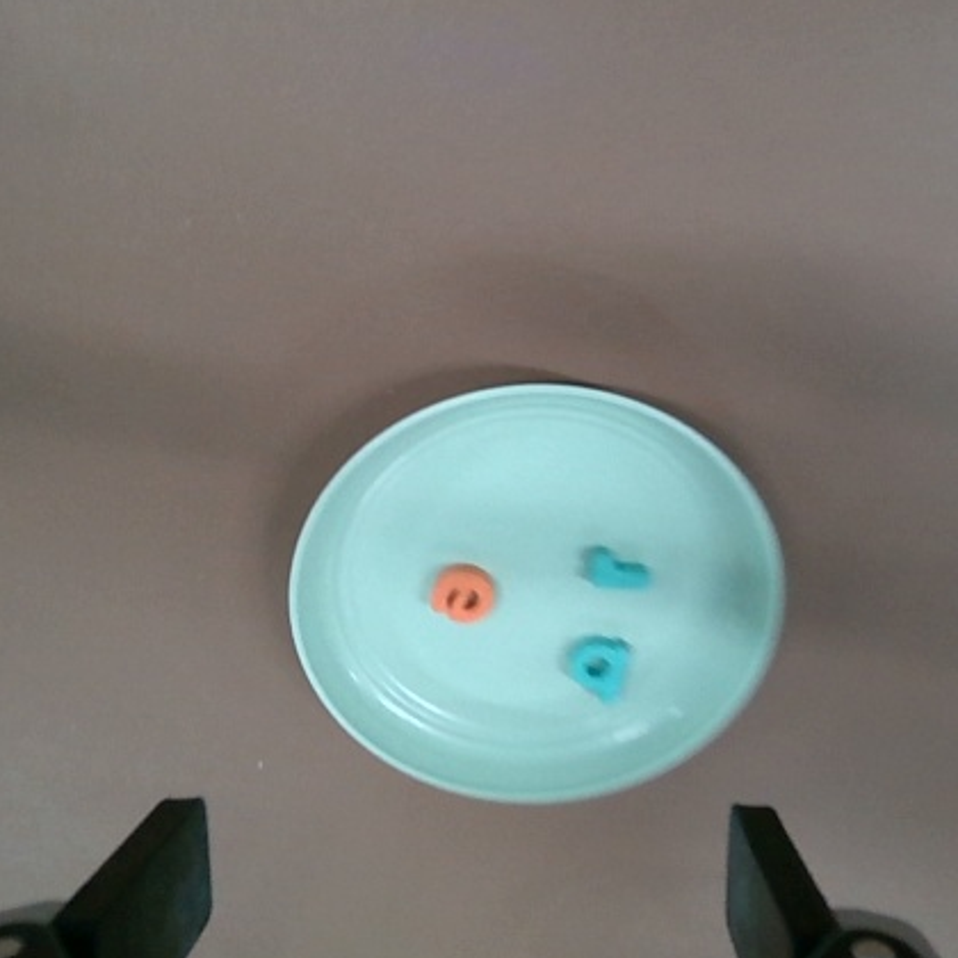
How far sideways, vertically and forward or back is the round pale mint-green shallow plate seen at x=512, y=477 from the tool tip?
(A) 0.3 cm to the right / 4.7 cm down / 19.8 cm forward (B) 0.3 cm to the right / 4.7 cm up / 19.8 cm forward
B
